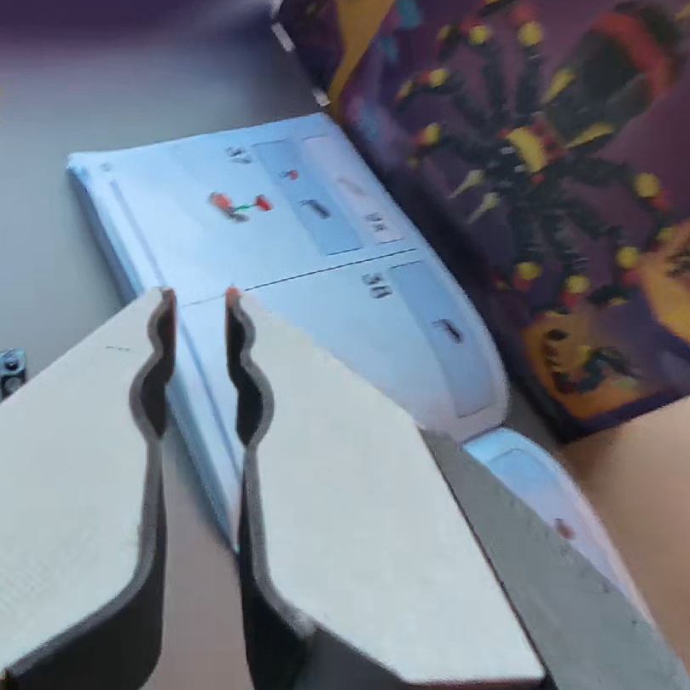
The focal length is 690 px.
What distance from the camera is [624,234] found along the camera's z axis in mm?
201

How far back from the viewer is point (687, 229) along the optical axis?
0.188 m

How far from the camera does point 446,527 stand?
0.276 feet

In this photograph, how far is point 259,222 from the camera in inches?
8.86

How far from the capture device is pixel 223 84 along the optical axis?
261 mm

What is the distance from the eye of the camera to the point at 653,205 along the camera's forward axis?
193 millimetres

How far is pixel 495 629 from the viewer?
0.239ft

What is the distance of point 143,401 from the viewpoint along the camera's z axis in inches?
3.86

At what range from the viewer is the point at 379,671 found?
66 mm

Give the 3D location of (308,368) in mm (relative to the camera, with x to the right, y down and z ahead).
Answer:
(-7, 4, 109)
